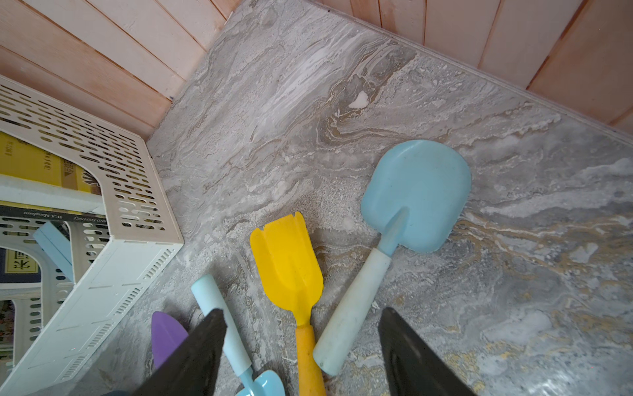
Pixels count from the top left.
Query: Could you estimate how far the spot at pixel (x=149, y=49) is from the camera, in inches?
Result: about 15.5 inches
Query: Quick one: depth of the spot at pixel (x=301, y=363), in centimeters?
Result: about 19.8 centimeters
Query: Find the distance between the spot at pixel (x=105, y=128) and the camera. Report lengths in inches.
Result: about 15.3 inches
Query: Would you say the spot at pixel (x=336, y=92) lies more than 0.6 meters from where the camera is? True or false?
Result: false
